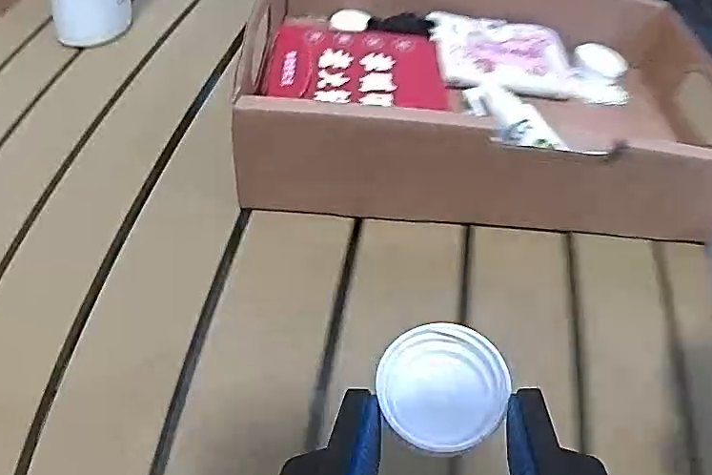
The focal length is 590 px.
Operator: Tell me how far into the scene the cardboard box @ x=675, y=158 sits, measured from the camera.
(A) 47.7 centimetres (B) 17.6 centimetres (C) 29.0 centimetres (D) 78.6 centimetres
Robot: C
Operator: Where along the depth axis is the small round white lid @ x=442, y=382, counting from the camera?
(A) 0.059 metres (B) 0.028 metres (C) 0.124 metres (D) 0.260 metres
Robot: C
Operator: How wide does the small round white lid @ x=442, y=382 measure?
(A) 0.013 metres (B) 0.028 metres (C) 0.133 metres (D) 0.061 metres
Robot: B
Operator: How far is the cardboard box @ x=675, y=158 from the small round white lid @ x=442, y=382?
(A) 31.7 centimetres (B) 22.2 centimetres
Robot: B
